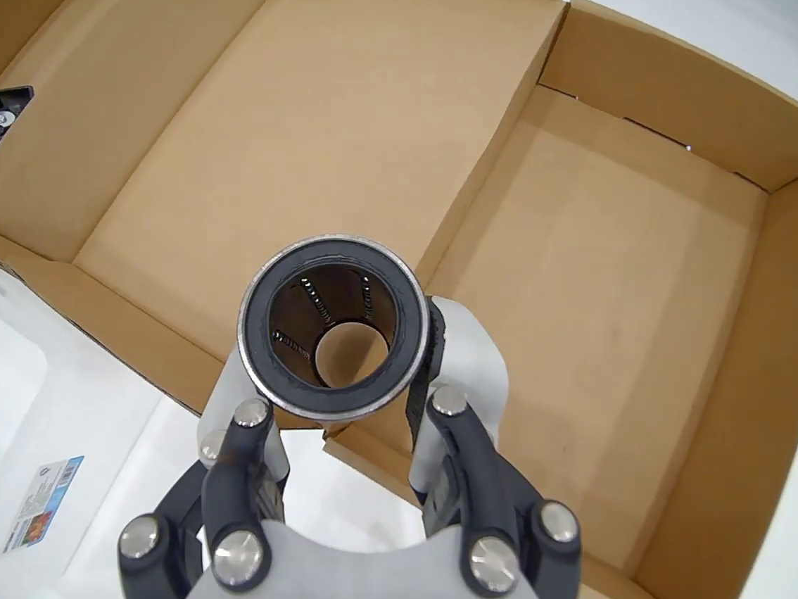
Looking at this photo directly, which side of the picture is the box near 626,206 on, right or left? Right.
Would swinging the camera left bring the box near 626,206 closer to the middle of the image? No.
